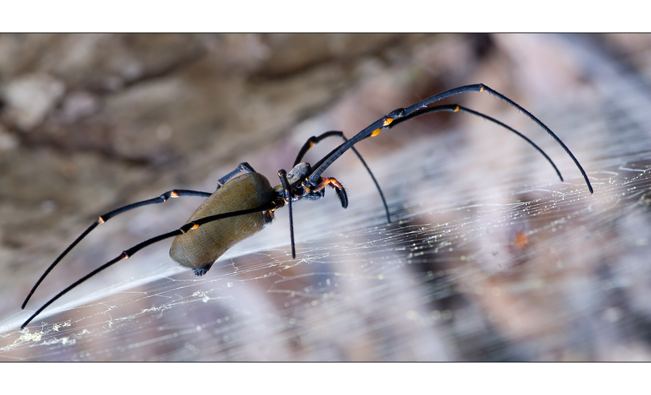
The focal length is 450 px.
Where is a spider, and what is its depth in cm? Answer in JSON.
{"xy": [263, 201], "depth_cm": 11.5}
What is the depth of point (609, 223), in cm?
11.5
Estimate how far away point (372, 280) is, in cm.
14.2
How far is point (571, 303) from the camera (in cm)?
12.5
